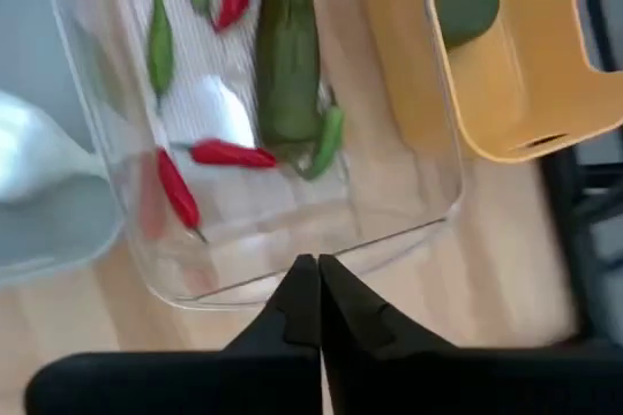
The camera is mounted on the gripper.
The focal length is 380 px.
distance left right from fingers to the red chili near 215,151?
Answer:
Measured left/right from the fingertips, the red chili near 215,151 sits 53 millimeters to the left.
Would moving the gripper 400 millimeters in its pointing direction leave it still before the red chili near 215,151?
Answer:
No
To aim straight at the red chili near 215,151, how far up or down in the gripper's own frame should the gripper travel?
Answer:
In the gripper's frame, the red chili near 215,151 sits relative to its pointing line, up or down, at 5 millimeters up.
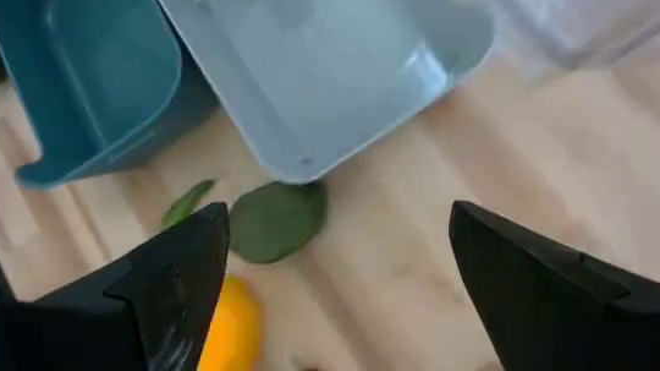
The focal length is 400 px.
distance left right from fingers to the green vegetable near 191,197?
Answer:
Measured left/right from the fingertips, the green vegetable near 191,197 sits 96 millimeters to the left.
Would moving the gripper 50 millimeters in its pointing direction leave it still before the yellow fruit near 231,348?
Answer:
Yes
To aim straight at the yellow fruit near 231,348, how far up or down in the gripper's own frame should the gripper travel?
Answer:
In the gripper's frame, the yellow fruit near 231,348 sits relative to its pointing line, up or down, at 146 millimeters down.
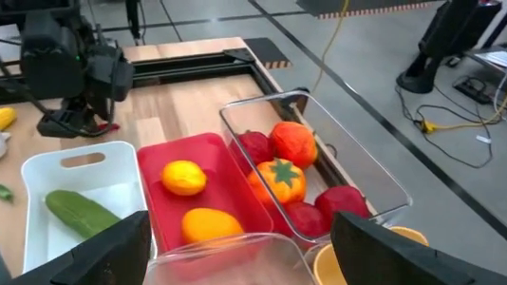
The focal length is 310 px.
distance left right from fingers to the green vegetable near 81,213?
Answer:
Measured left/right from the fingertips, the green vegetable near 81,213 sits 174 millimeters to the left.
Would moving the gripper 210 millimeters in its pointing direction leave it still before the yellow fruit near 184,177?
Answer:
Yes
